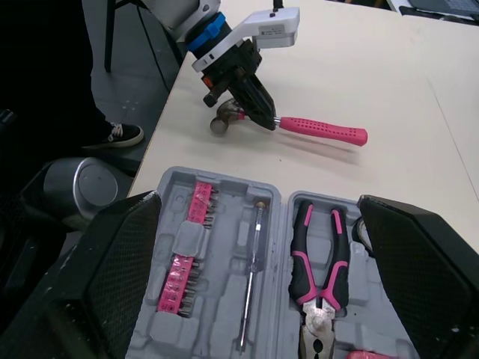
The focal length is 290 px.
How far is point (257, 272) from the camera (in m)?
0.246
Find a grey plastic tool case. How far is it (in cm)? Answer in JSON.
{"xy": [370, 325], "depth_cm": 23.7}
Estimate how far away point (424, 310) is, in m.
0.067
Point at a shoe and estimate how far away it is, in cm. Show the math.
Position in the image: (125, 134)
Opposite edges: (112, 122), (113, 147)
Apparent span = √((113 - 112)² + (147 - 122)²) = 25 px
Actual span ≈ 9.5 cm
Distance from the camera = focal length · actual span / apparent span = 290 · 9.5 / 25 = 110.2 cm
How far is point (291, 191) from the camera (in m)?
0.319
